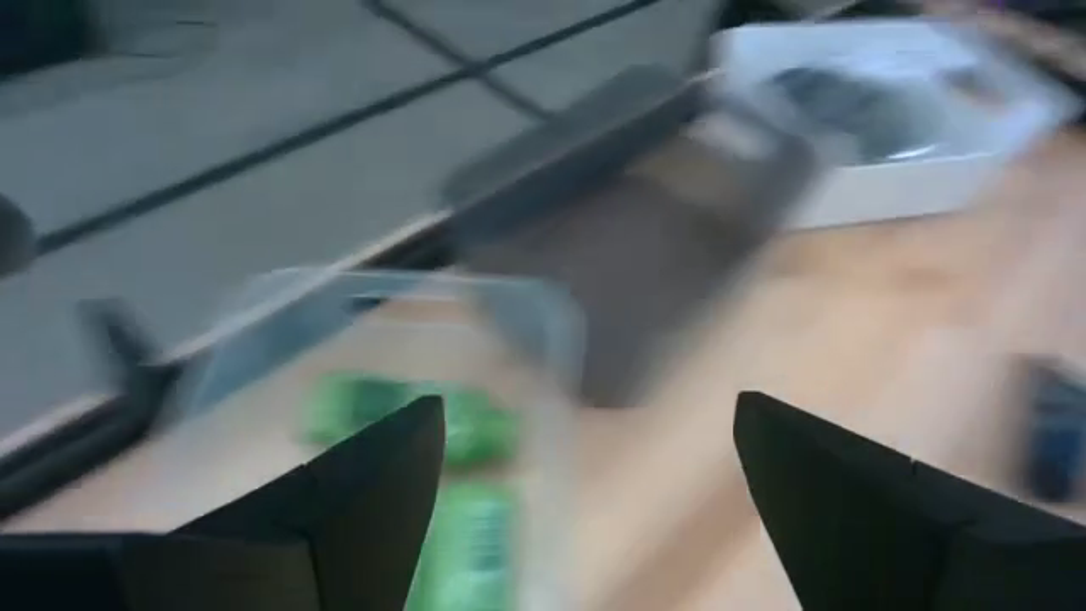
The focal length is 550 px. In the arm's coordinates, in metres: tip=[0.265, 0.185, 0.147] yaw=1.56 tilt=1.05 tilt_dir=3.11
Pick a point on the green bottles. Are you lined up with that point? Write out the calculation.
Green bottles: at (482, 431)
Spot straight below the gripper: (553, 603)
Offset right in the picture: about -0.036 m
Offset up in the picture: about 0.073 m
Picture right, in the arm's axes = (cos(yaw), sin(yaw)) = (cos(1.56), sin(1.56)) = (0.011, 1.000)
Picture up, in the arm's axes = (-sin(yaw), cos(yaw)) = (-1.000, 0.011)
Move = offset right * picture right + offset up * picture up = -0.036 * (0.011, 1.000) + 0.073 * (-1.000, 0.011) = (-0.073, -0.035) m
New position = tip + move = (0.265, 0.185) + (-0.073, -0.035) = (0.192, 0.150) m
Length of the move = sqrt((-0.073)^2 + (-0.035)^2) = 0.081 m
Lined up (within 0.02 m)? 0.081 >= 0.02, so no
